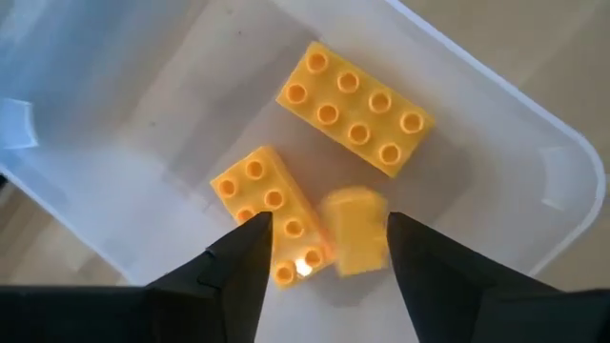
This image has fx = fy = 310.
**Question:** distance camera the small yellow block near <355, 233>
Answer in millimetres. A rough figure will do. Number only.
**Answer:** 123

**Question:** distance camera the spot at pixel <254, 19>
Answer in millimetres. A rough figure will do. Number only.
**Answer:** 158

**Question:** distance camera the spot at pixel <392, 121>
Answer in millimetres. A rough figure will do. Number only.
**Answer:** 134

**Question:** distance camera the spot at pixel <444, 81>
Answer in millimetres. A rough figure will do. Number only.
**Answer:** 150

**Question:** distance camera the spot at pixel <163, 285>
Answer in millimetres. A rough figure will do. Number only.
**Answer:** 60

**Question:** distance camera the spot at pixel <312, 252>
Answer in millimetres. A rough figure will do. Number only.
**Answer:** 144

